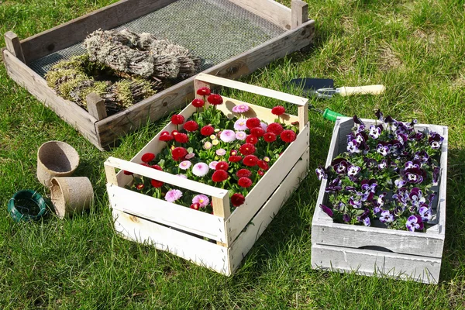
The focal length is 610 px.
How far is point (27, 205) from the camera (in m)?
3.373
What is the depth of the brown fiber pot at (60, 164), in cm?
363.9
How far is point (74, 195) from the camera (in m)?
3.271
